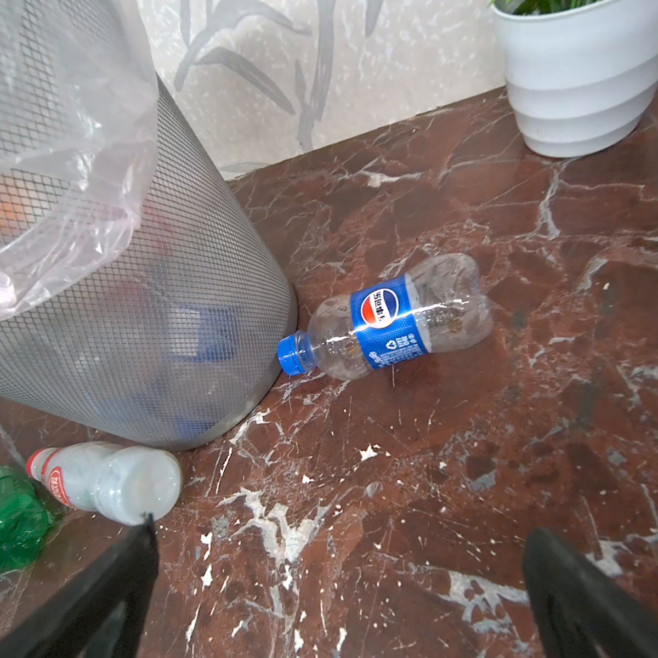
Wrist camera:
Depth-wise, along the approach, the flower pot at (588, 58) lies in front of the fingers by 234mm.
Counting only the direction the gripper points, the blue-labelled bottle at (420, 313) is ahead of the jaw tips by 158mm.
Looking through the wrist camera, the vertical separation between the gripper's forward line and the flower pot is 129mm up.
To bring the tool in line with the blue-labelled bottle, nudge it right.
